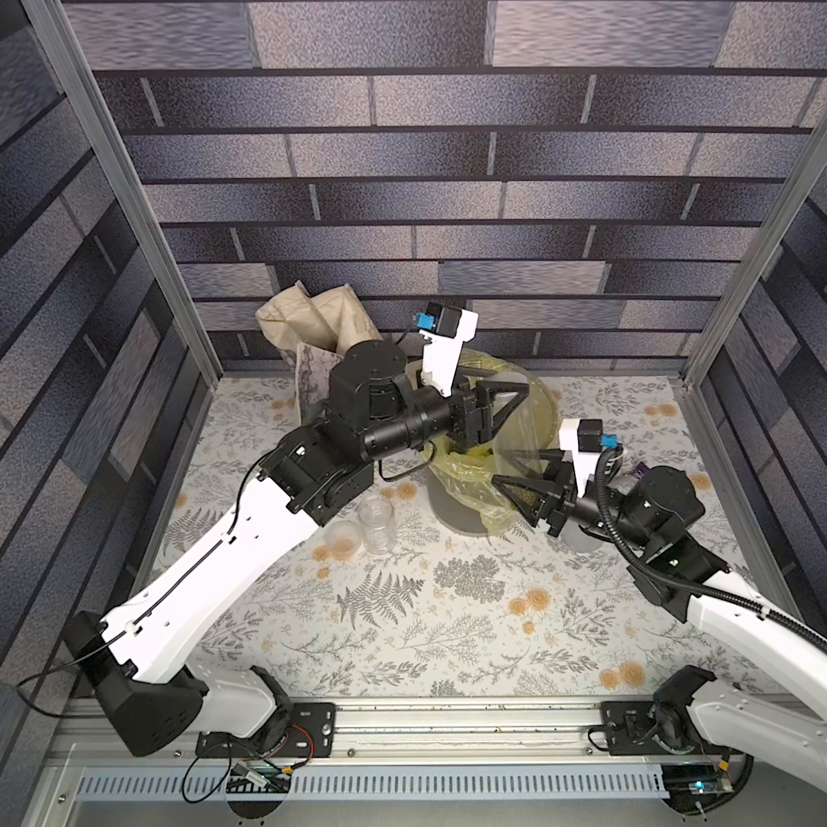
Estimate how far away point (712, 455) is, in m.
1.109
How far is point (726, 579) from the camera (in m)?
0.546
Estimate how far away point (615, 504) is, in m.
0.607
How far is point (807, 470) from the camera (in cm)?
89.4
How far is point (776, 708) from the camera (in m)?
0.566
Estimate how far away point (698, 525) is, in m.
0.976
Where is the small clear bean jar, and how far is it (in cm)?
(380, 534), 93.9 cm
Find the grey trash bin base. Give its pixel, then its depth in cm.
(464, 515), 71.9 cm
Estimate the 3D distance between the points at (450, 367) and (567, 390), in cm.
75.9
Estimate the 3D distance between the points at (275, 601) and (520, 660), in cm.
43.4
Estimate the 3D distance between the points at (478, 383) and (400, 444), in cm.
10.3
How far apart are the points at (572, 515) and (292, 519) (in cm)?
35.2
